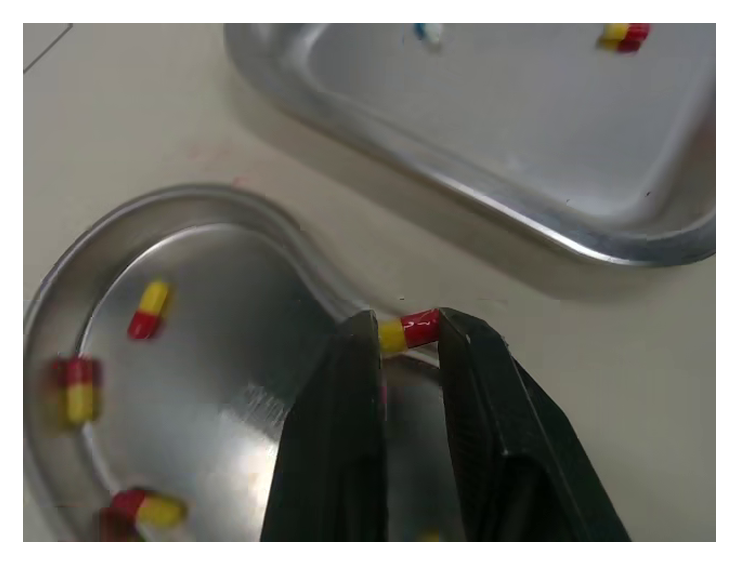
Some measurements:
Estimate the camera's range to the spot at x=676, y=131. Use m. 0.168 m.
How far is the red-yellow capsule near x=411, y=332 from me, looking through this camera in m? 0.099 m.
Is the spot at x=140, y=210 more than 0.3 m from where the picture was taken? No.
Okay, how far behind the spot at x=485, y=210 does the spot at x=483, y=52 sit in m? 0.038 m.
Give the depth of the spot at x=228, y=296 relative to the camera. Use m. 0.156 m.
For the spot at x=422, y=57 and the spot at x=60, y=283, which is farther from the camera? The spot at x=422, y=57.
